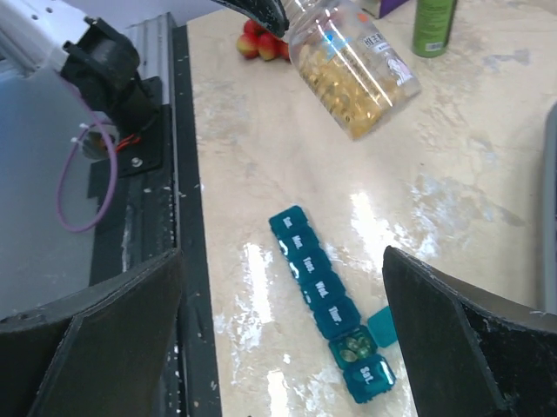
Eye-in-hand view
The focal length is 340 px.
* **the bottle near column 341, row 56 forward separation from the fingertips along the tool axis (inches):** 4.2
* **the bottle near column 341, row 56 left/right of gripper:** right
* **claw tip to the teal pill-organiser strip near column 368, row 375 distance (inches):** 7.8
